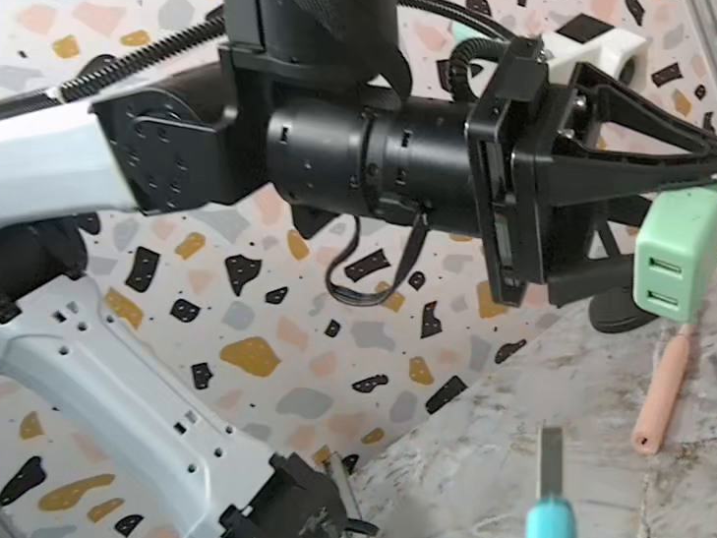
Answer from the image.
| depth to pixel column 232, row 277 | 82.8 cm |
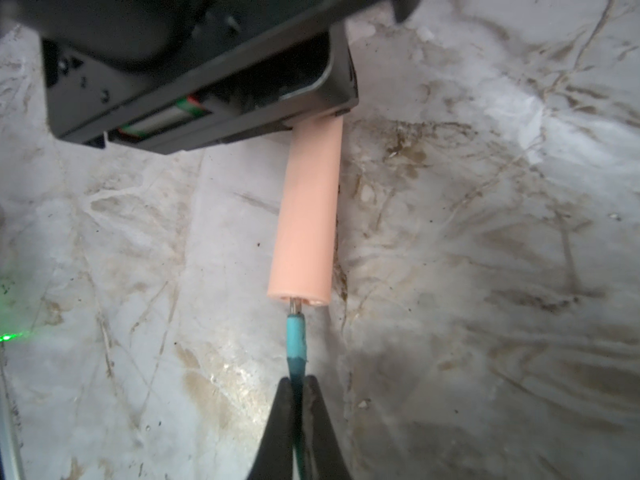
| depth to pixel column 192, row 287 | 13.6 cm |
